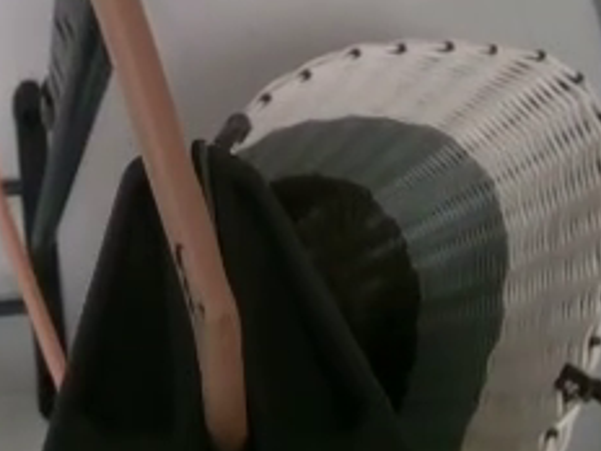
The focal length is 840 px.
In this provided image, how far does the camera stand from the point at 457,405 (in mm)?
799

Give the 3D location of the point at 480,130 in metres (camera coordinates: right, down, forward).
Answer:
(0.155, -0.085, 0.795)

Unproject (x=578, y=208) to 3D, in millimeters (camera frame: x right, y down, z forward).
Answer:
(215, -15, 728)

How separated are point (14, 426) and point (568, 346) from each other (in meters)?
0.59

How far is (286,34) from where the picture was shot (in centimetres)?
110.7

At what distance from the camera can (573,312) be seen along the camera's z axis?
27.52 inches

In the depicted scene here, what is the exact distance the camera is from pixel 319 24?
1.12m

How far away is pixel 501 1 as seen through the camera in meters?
1.22

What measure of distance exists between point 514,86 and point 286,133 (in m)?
0.19

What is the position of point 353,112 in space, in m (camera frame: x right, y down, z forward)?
(0.043, -0.100, 0.762)

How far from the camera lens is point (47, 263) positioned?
0.94 m

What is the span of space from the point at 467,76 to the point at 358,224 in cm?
29.3

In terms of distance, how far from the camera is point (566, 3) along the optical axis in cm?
125.0

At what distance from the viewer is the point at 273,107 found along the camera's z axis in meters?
0.62

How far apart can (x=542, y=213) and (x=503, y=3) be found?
53.3 cm

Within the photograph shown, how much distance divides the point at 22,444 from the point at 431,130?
561 mm

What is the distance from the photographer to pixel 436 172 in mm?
865
